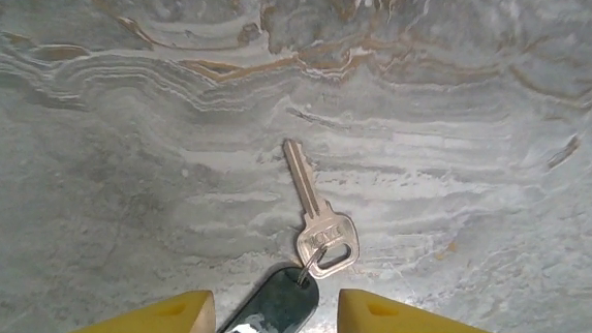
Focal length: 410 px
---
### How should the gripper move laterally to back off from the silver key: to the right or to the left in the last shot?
left

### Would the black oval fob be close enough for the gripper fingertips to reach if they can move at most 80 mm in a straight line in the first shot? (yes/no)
yes

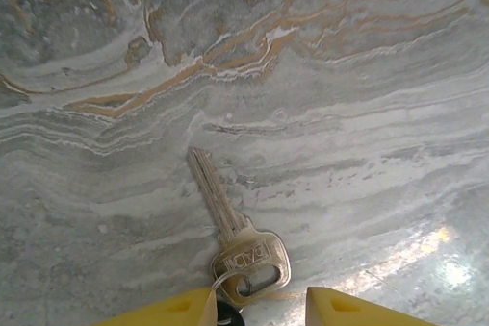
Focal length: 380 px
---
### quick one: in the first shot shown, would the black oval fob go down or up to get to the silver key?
up

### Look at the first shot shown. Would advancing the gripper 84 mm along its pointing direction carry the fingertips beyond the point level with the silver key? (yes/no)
yes

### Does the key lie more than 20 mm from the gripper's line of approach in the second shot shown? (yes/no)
no

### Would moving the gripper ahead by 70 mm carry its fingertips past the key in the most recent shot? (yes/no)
yes

